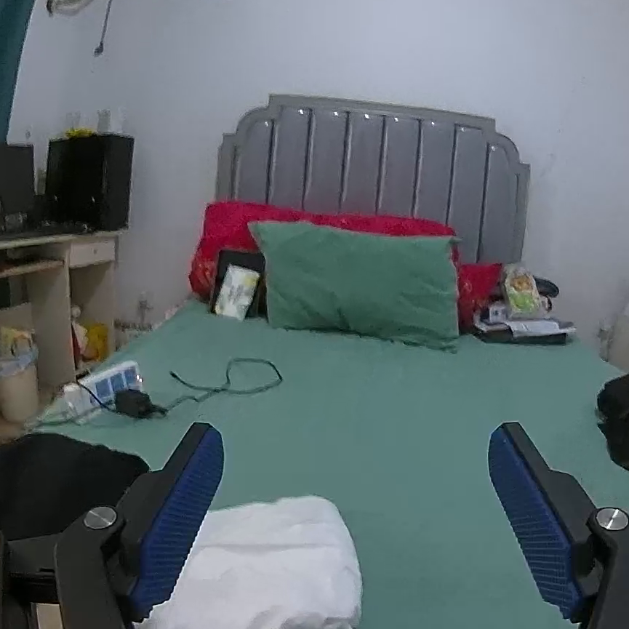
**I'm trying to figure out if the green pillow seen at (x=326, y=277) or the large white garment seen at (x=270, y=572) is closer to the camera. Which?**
It looks like the large white garment is nearer.

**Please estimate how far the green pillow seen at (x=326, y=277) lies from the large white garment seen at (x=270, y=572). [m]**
Around 1.07 meters.

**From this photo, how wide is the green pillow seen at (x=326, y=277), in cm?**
Just about 32 centimeters.

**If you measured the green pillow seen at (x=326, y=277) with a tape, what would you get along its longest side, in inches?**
Maybe 24 inches.

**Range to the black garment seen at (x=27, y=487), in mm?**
Roughly 365 millimeters from the viewpoint.

